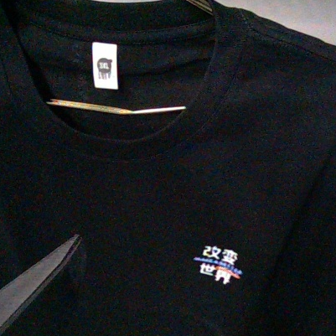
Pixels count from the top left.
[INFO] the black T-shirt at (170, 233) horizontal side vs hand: Left
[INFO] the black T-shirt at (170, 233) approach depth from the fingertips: 6.8 in
